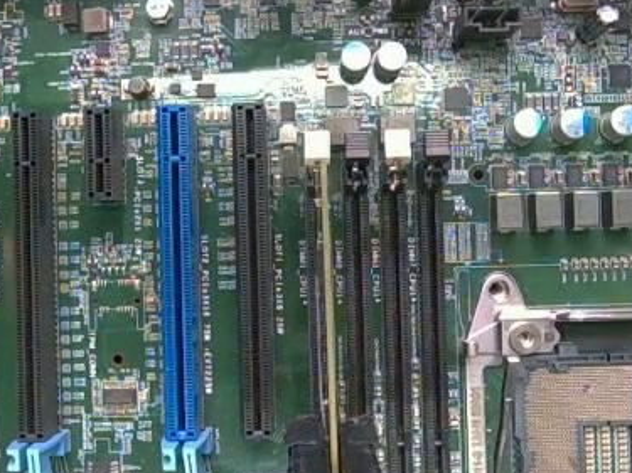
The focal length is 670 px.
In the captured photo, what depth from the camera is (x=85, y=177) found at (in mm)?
185

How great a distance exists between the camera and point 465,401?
0.609ft

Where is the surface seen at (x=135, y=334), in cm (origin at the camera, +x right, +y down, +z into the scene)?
(-5.1, 2.8, 18.7)

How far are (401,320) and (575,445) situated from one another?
59mm

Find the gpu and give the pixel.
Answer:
(329, 317)

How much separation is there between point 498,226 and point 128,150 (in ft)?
0.344

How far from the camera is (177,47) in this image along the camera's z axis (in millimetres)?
187

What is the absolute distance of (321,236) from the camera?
0.607 ft

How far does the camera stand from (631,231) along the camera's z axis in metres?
0.187

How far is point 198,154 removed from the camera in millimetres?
187

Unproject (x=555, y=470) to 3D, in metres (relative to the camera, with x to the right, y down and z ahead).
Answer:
(0.066, 0.064, 0.185)

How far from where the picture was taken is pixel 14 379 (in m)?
0.187

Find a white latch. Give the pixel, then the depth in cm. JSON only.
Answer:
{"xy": [317, 143], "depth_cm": 16.8}

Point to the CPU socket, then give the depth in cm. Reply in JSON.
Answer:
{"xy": [602, 431], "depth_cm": 18.5}

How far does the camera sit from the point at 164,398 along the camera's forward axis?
0.591 ft

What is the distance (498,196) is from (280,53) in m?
0.073
